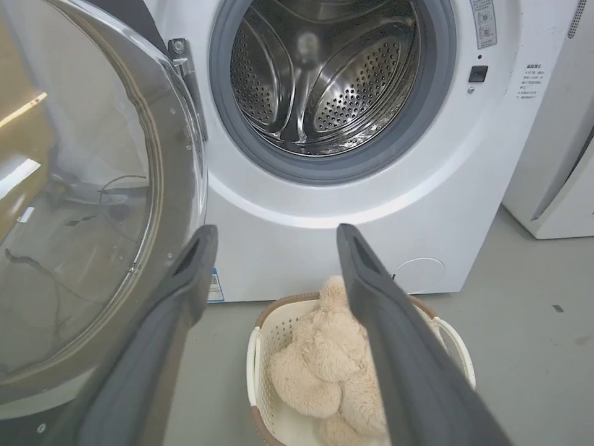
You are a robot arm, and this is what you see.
which of the spot at 224,383 and the spot at 528,267 does the camera see from farther away
Reply in plain English.
Answer:
Of the pair the spot at 224,383 and the spot at 528,267, the one farther out is the spot at 528,267.
Estimate the distance between the camera and the spot at 522,340. Reply in plain English.
Answer:
Relative to the camera, the spot at 522,340 sits at a depth of 0.62 m.
Estimate the camera's range to the spot at 474,365. Reply in plain English.
Answer:
The spot at 474,365 appears at a camera distance of 0.58 m.
Which is further off, the spot at 507,253 or the spot at 408,242? Reply in plain English.
Answer:
Between the spot at 507,253 and the spot at 408,242, the object deeper in the scene is the spot at 507,253.
